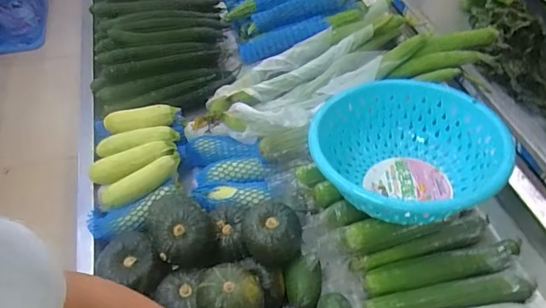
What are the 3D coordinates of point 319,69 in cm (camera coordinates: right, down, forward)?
(11.3, -20.6, 110.1)

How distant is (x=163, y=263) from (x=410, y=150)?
520 millimetres

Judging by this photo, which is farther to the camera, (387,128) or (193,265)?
(387,128)

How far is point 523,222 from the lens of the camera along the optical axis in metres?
0.84

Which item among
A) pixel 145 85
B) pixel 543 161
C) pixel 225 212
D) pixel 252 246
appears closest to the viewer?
pixel 252 246

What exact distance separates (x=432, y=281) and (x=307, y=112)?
443 mm

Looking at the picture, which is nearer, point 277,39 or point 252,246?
point 252,246

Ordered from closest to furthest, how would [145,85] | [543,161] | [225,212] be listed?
[225,212] < [543,161] < [145,85]

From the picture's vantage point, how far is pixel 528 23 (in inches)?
47.94

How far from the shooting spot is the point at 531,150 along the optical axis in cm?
94.9

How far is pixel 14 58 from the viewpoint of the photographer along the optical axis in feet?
7.52

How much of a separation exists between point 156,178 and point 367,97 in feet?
1.52

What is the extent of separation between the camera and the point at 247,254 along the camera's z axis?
80.6 centimetres

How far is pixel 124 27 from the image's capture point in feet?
3.73

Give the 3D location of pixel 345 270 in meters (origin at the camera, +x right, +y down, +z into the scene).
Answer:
(0.130, 0.210, 0.822)

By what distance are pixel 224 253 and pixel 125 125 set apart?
418 mm

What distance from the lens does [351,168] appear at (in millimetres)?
870

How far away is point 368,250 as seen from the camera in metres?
0.80

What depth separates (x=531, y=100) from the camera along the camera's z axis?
1147 mm

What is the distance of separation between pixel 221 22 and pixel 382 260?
2.523 ft

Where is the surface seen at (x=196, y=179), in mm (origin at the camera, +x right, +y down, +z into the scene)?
(-172, 56, 988)

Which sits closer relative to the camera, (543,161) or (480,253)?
(480,253)

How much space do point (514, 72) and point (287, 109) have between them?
0.60 meters
